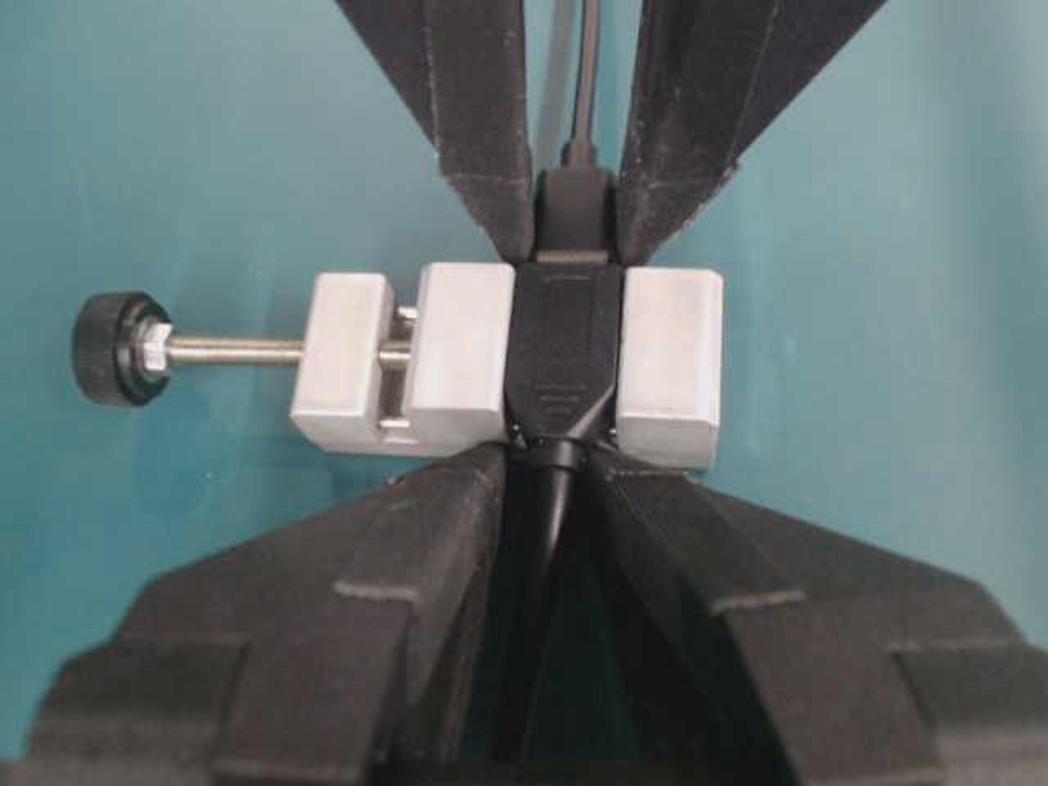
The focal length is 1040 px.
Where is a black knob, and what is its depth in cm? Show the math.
Location: (110, 375)
Endpoints: (117, 403), (123, 292)
Size in the image = sqrt((123 - 117)^2 + (403 - 292)^2) = 111 px
Real size: about 1.9 cm
Depth = focal length * real size / size in the image = 1040 * 1.9 / 111 = 17.8 cm
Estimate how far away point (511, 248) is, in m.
0.159
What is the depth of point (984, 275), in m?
0.183
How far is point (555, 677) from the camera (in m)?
0.163
